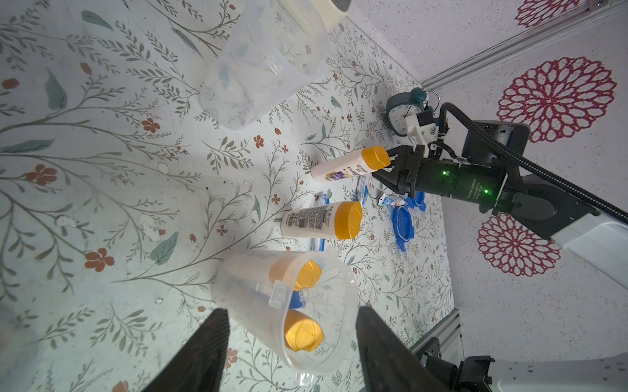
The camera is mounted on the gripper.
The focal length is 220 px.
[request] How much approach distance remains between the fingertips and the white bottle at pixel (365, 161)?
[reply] Approximately 20.8 cm
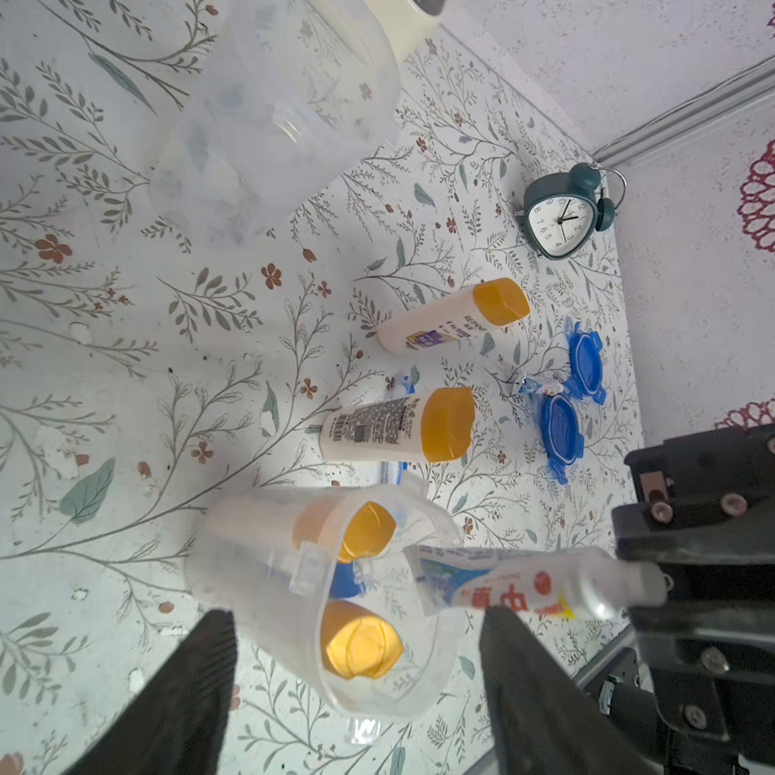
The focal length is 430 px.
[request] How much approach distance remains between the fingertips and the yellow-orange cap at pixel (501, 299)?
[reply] Approximately 21.3 cm
